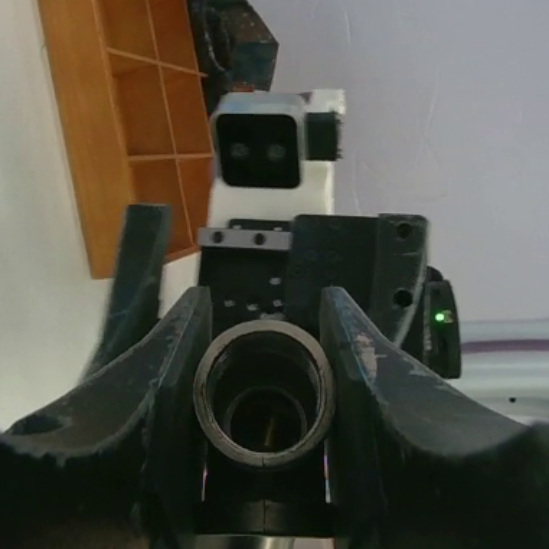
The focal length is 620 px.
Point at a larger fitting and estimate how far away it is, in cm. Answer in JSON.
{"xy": [262, 382], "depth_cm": 12.0}
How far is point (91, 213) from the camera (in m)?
0.482
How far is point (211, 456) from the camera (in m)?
0.112
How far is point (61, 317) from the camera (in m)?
0.448
